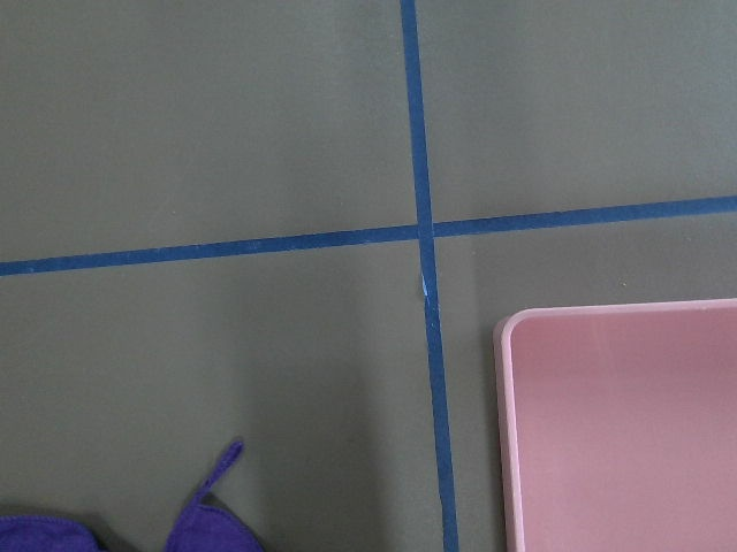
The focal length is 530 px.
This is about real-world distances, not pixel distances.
1. Distance from the spot at pixel (7, 174) to the spot at pixel (691, 347)? Roughly is fine. Answer in a sentence.
From the spot at pixel (691, 347) to the spot at pixel (7, 174) it is 50 cm.
2. Distance from the spot at pixel (365, 206) to the spot at pixel (139, 27)? Roughly is fine. Answer in a sentence.
From the spot at pixel (139, 27) to the spot at pixel (365, 206) it is 21 cm.
3. Distance from the spot at pixel (35, 189) to the spot at pixel (614, 254)? Roughly is fine. Answer in a sentence.
From the spot at pixel (614, 254) to the spot at pixel (35, 189) it is 42 cm.
4. How much distance separates the camera from the spot at pixel (35, 189)? Roughly is fine. Answer in a sentence.
The distance from the camera to the spot at pixel (35, 189) comes out to 39 cm.
5. I want to know how far the spot at pixel (139, 27) is from the camera. Roughly is fine. Answer in a sentence.
Measured from the camera, the spot at pixel (139, 27) is 39 cm away.
6. Estimate the distance from the camera to the spot at pixel (691, 347). Roughly is fine. Answer in a sentence.
Seen from the camera, the spot at pixel (691, 347) lies at a depth of 35 cm.
